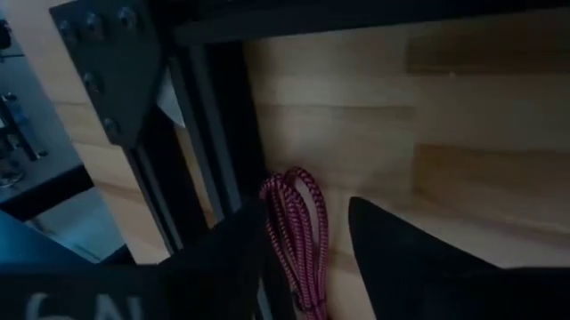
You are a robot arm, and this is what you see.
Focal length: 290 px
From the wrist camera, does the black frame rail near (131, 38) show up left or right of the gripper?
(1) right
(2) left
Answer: (2)
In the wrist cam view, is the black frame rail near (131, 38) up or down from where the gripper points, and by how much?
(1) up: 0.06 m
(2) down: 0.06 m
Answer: (1)
